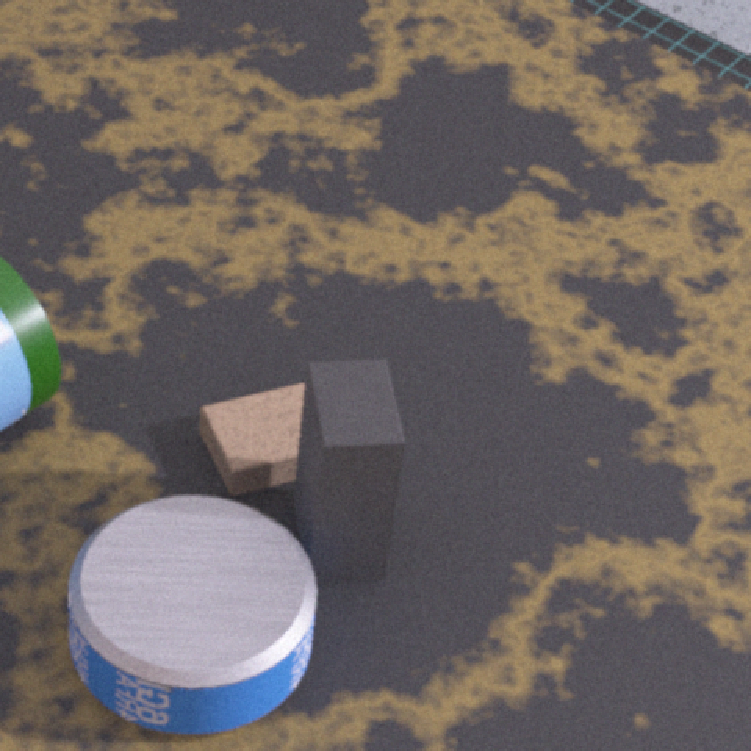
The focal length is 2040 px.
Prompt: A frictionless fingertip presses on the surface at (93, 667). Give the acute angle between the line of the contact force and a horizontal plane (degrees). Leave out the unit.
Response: 0

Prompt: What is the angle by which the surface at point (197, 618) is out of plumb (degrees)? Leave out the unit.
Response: 90

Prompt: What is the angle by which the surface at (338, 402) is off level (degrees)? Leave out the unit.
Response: 0

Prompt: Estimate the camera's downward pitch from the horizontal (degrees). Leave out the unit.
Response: 44

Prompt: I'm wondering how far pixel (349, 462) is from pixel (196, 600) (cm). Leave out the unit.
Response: 7

